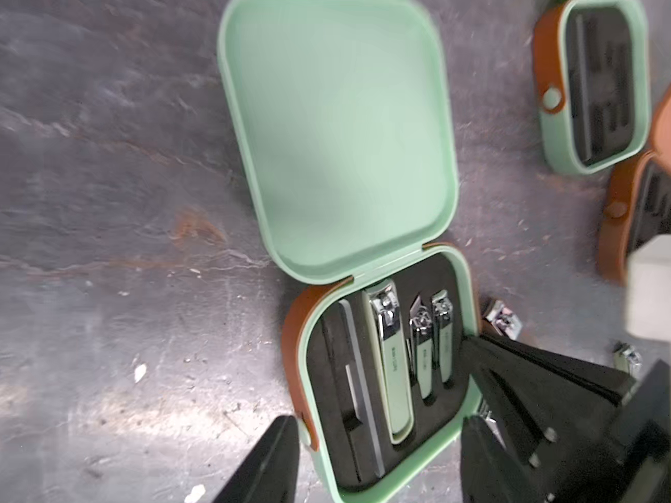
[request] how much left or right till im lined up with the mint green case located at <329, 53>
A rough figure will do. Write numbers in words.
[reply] left by two centimetres
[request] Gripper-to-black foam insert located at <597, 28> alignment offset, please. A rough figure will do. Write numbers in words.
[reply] right by sixteen centimetres and up by ten centimetres
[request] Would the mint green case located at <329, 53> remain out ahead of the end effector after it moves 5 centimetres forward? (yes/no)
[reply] yes
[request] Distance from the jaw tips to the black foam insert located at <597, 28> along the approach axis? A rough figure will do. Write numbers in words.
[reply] twenty-two centimetres
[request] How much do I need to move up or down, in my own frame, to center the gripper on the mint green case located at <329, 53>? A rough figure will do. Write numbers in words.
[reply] up by nine centimetres
